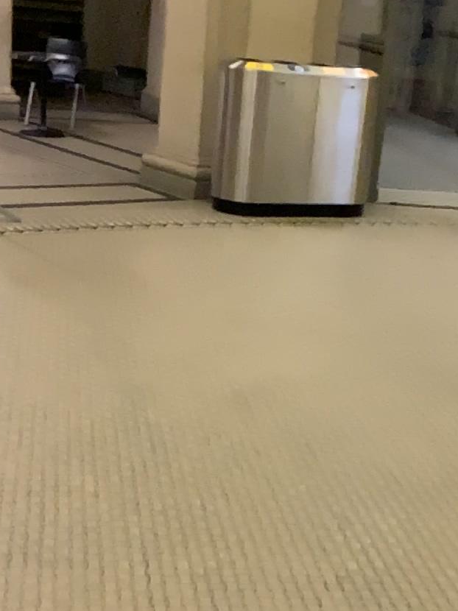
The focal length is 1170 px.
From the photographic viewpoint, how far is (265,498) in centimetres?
355

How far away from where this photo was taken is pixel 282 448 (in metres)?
3.94

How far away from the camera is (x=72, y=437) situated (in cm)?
389

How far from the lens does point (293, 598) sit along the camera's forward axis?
9.76ft

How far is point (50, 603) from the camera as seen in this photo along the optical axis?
9.35 feet
